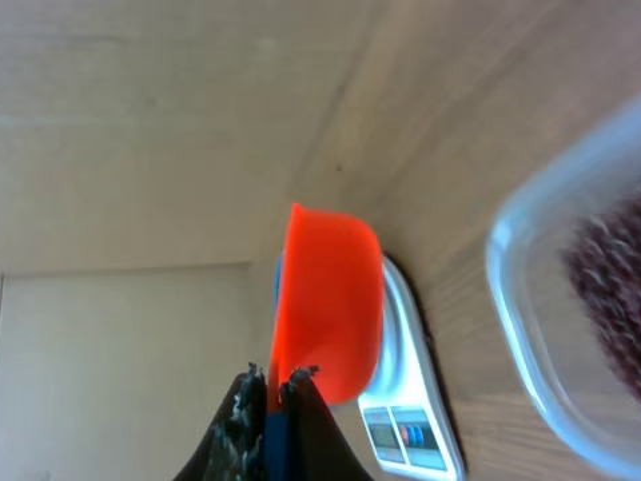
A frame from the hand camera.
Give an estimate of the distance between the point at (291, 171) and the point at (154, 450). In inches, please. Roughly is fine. 31 inches
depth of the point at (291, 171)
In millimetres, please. 741 millimetres
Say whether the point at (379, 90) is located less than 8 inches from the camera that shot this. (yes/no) no
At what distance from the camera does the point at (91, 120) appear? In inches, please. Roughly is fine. 20 inches
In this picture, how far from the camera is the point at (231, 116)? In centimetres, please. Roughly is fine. 56 centimetres
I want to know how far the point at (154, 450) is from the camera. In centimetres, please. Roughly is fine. 104 centimetres
